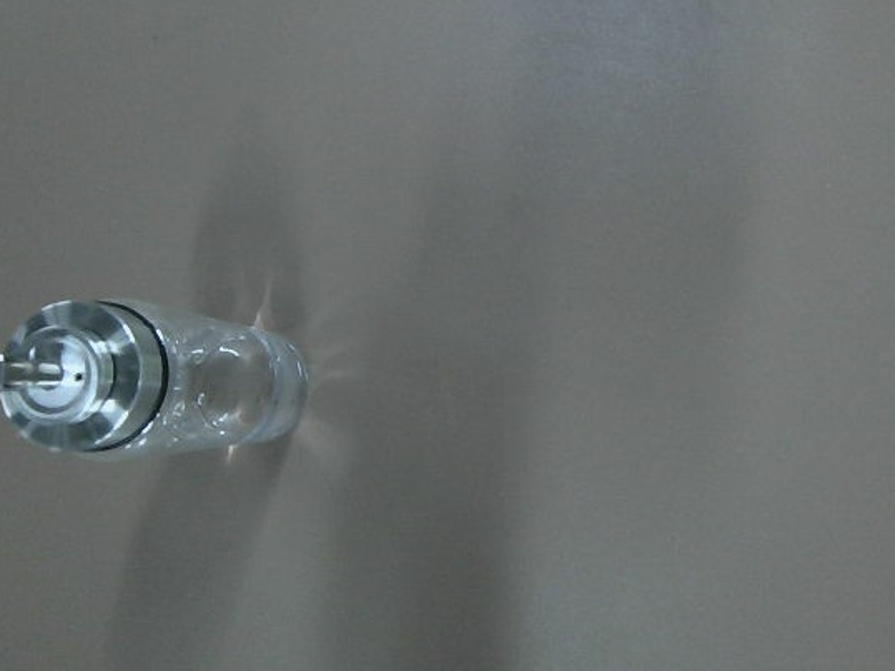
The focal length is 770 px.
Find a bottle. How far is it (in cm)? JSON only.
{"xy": [102, 380], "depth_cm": 25.3}
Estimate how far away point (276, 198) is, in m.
0.435
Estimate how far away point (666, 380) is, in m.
0.414
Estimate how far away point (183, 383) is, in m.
0.283
